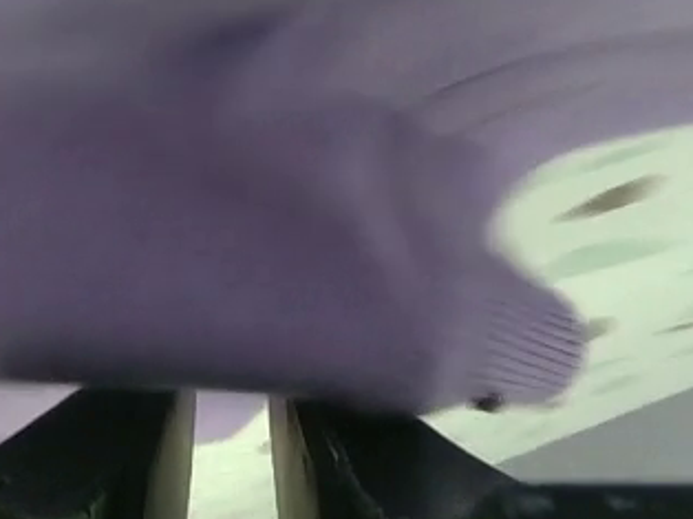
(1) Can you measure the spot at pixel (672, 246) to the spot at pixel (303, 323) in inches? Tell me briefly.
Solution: That's roughly 3.3 inches.
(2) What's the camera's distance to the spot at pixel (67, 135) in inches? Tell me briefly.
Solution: Close to 4.1 inches.
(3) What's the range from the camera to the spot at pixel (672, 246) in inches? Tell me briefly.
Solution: The spot at pixel (672, 246) sits about 6.7 inches away.
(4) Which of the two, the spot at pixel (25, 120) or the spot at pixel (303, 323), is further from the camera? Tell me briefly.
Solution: The spot at pixel (303, 323), I'd say.
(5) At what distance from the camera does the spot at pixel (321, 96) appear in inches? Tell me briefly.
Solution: The camera is 4.3 inches from the spot at pixel (321, 96).
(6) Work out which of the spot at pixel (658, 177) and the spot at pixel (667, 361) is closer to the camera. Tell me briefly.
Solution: That would be the spot at pixel (658, 177).
